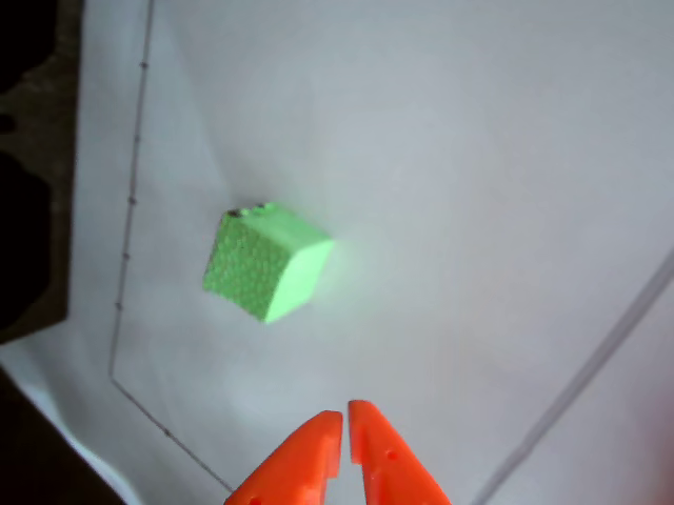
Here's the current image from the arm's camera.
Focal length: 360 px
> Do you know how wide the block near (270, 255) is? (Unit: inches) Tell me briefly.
The block near (270, 255) has a width of 1.7in.
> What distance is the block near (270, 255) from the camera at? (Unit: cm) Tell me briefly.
The depth of the block near (270, 255) is 12.4cm.
